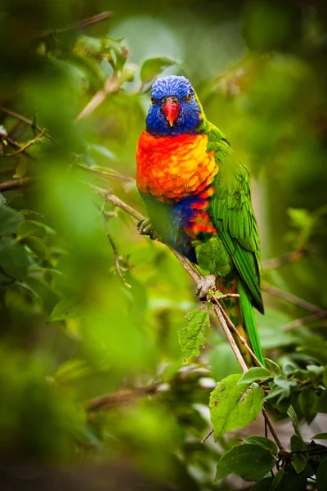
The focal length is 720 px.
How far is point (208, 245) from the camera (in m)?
0.686
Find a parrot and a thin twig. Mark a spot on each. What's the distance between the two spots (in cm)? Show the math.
Parrot: at (202, 203), depth ~ 67.3 cm
Thin twig: at (196, 279), depth ~ 61.3 cm
Difference across the image ~ 6.9 cm
Depth difference = 67.3 - 61.3 = 6.0 cm
Total distance = sqrt(difference across the image**2 + depth difference**2) = sqrt(6.9**2 + 6.0**2) = 9.1 cm
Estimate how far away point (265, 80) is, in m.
0.907
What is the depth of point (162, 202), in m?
0.672
